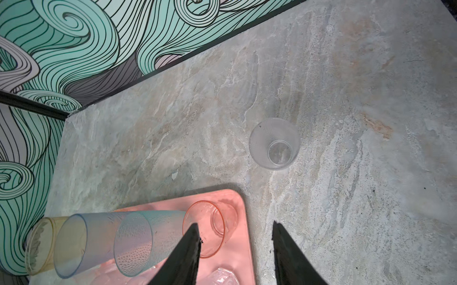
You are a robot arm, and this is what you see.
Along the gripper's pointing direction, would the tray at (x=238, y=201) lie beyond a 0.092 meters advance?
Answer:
Yep.
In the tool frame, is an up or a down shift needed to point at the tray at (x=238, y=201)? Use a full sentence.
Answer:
In gripper coordinates, the vertical direction toward the tray at (x=238, y=201) is down.
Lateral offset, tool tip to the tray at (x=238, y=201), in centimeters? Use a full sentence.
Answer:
The arm's lateral step to align the jaws with the tray at (x=238, y=201) is 1.0 centimeters to the right.
